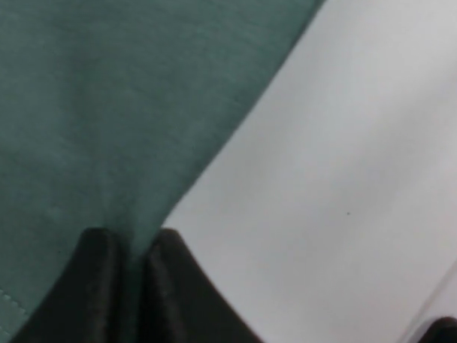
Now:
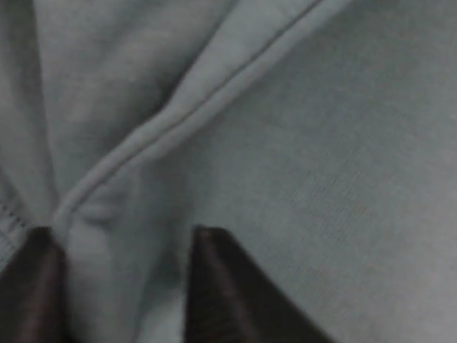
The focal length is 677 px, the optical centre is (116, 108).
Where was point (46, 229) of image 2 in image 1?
on the gripper
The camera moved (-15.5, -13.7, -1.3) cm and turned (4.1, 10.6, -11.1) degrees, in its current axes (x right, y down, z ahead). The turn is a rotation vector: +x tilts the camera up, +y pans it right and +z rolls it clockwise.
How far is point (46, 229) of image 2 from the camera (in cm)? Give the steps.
In image 1: it moves with the camera, so can't triangulate
Depth by eye ≈ 11.4 cm
